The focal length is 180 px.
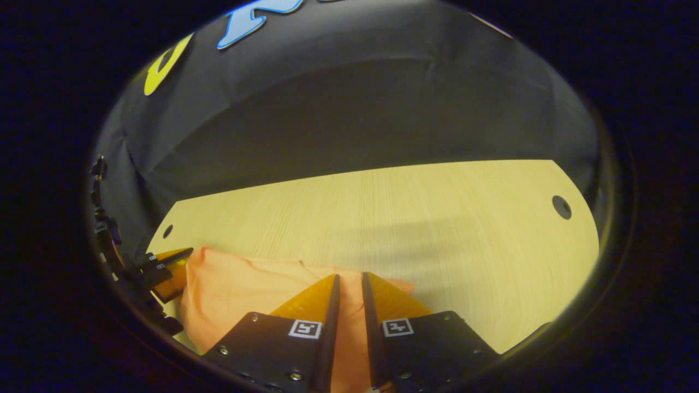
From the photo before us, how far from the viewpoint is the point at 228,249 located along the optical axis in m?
0.21

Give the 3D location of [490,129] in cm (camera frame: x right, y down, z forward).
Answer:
(24.5, -14.1, 20.7)

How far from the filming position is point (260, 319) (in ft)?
0.20

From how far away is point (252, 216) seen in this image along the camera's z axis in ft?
0.84

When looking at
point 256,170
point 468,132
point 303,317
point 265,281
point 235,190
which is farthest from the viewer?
point 235,190

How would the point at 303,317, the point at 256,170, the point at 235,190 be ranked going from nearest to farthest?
1. the point at 303,317
2. the point at 256,170
3. the point at 235,190

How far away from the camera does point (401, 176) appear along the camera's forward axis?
0.854ft

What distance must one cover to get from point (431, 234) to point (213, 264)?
0.941ft

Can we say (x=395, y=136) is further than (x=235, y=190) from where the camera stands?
No

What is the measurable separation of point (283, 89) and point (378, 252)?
284 mm

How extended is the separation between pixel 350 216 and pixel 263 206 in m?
0.16

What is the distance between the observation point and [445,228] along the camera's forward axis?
170 millimetres

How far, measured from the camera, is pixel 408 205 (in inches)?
8.27

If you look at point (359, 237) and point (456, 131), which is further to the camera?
point (456, 131)

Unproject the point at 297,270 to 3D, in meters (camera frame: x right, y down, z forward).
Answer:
(-0.055, 0.084, 0.167)

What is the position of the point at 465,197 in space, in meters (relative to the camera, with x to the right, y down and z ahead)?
(0.153, -0.005, 0.197)

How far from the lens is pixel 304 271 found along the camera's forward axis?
6.50 inches

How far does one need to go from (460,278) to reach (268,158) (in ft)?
1.13

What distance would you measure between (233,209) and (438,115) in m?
0.40

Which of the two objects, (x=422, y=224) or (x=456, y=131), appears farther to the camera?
(x=456, y=131)

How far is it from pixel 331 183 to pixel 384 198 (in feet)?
0.32

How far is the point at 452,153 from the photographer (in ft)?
0.84

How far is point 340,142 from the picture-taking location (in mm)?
262
